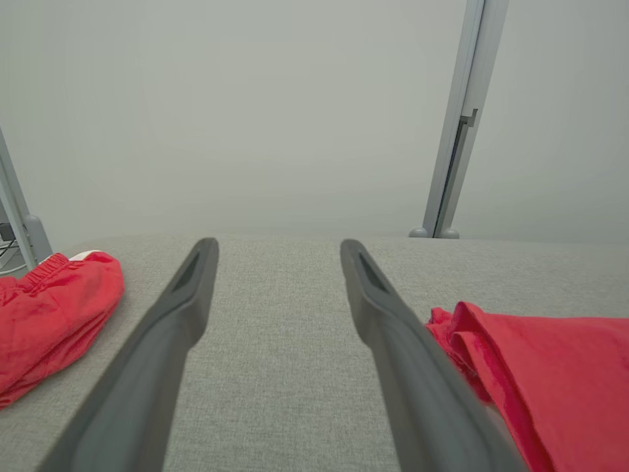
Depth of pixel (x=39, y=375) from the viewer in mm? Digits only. 209
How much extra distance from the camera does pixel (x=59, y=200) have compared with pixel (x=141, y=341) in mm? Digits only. 660
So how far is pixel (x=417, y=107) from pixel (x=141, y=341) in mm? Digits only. 664
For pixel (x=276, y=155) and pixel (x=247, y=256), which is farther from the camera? pixel (x=276, y=155)
